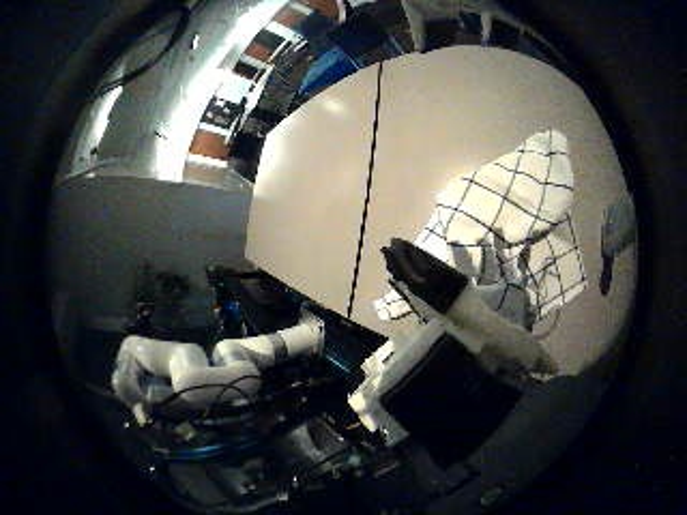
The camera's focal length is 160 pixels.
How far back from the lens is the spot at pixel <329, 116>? 46.3 centimetres
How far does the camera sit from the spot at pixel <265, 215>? 73.1 centimetres
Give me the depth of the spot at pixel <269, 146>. 81.1 centimetres
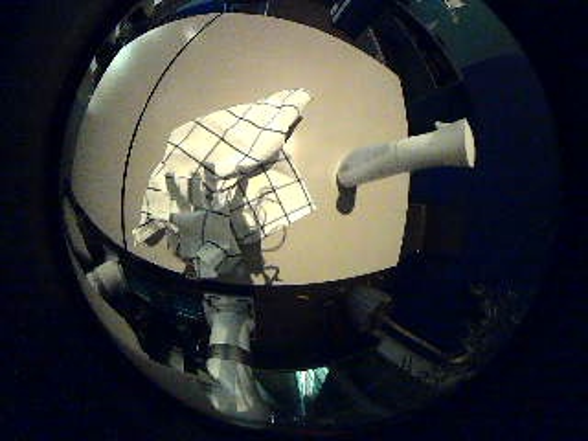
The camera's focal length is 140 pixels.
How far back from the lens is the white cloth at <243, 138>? 21.4 centimetres
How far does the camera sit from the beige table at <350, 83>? 36.5 centimetres
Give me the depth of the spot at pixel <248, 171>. 23.9 centimetres
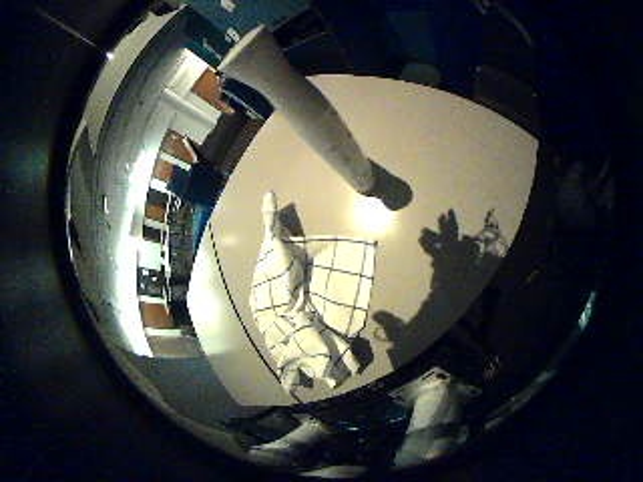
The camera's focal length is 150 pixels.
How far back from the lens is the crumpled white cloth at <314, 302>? 25.2 centimetres
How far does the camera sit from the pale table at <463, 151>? 20.8 centimetres
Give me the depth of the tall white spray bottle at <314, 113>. 13.1 centimetres
